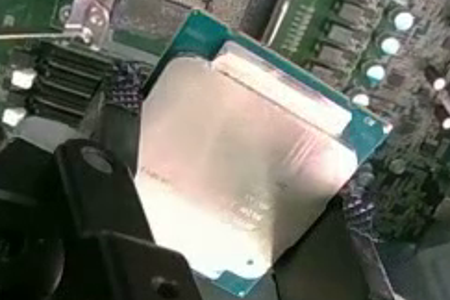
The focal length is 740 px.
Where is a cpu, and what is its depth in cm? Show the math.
Pixel: (237, 169)
Edge pixels: (143, 100), (318, 215)
Size in the image = √((318 − 143)² + (215 − 100)²) = 209 px
Actual size ≈ 4.3 cm
Distance from the camera = focal length × actual size ÷ size in the image = 740 × 4.3 ÷ 209 = 15.2 cm
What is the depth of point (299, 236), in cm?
15.4
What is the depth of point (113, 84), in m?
0.139
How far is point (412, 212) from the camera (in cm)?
38.6
